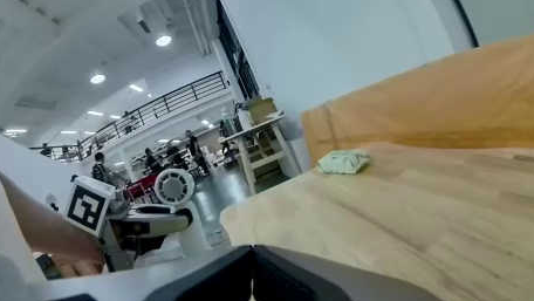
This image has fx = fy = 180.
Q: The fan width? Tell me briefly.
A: Edge to edge, the fan spans 6.3 cm.
